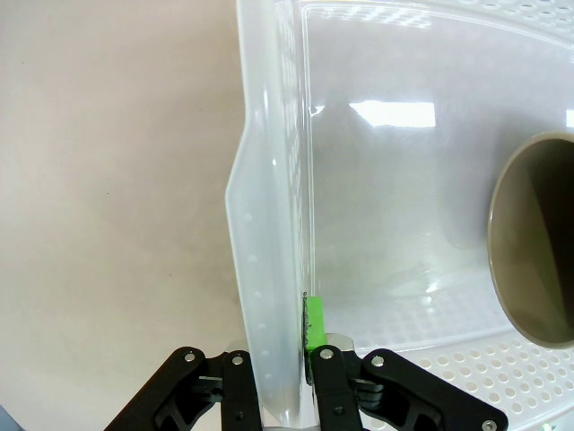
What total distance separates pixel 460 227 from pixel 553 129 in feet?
0.304

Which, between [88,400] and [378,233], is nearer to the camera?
[378,233]

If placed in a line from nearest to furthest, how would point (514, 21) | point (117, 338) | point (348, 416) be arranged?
point (348, 416) → point (514, 21) → point (117, 338)

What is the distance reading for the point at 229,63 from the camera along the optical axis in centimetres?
13.6

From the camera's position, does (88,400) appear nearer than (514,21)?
No

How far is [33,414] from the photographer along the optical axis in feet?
0.841

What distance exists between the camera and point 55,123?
14.2cm

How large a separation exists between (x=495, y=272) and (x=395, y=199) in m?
0.084

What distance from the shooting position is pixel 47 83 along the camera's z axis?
0.134m

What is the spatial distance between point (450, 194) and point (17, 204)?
259 millimetres

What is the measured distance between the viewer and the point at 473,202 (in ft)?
0.543

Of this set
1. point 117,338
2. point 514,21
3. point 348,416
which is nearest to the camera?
point 348,416

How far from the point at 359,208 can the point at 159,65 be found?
124 millimetres

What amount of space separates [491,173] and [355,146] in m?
0.086

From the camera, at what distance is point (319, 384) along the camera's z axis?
0.085 m

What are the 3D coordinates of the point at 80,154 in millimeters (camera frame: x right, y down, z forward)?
(-107, -36, 149)

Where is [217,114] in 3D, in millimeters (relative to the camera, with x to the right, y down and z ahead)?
(-30, -51, 145)

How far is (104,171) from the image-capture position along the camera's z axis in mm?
153

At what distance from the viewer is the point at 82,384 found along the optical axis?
22.2 cm

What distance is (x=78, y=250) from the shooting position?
0.169 meters

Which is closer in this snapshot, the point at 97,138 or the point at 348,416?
the point at 348,416

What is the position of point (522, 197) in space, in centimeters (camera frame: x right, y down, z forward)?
(14.3, -1.5, 15.5)
